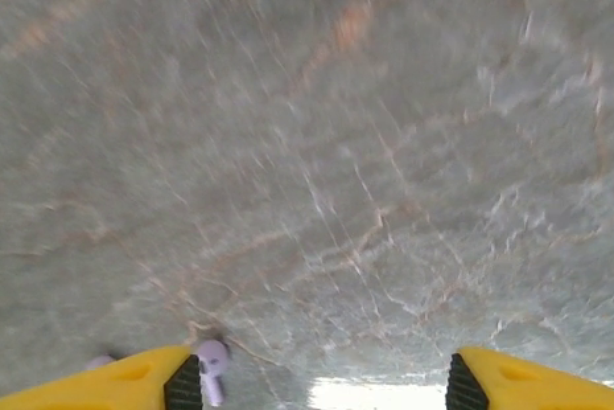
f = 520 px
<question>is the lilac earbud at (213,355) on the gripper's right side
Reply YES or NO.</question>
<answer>NO</answer>
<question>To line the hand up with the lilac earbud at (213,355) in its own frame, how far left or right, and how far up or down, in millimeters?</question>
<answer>49 millimeters left and 98 millimeters down</answer>
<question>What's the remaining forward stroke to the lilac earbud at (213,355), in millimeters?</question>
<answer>102 millimeters</answer>
